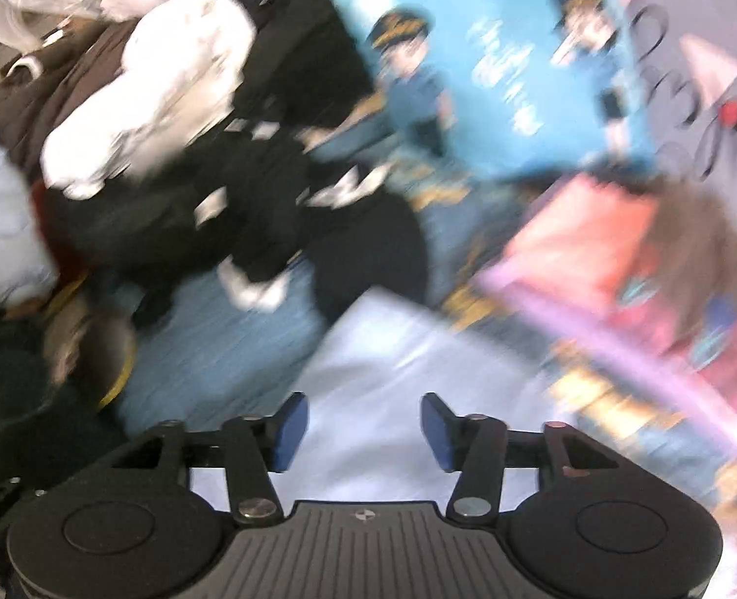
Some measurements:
depth at the spot at pixel (492, 83)	36 centimetres
estimated depth of the spot at pixel (300, 272)	39 centimetres
the spot at pixel (599, 143) depth	35 centimetres
